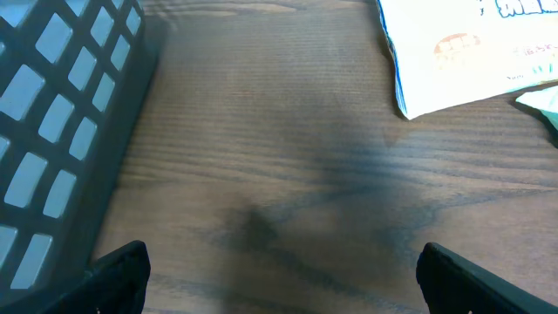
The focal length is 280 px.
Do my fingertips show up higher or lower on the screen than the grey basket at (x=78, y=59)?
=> lower
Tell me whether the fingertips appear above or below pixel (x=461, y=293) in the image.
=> above
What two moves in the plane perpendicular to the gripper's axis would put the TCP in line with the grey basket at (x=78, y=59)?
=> 0.116 meters left, then 0.052 meters up
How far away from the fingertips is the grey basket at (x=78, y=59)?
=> around 0.162 meters
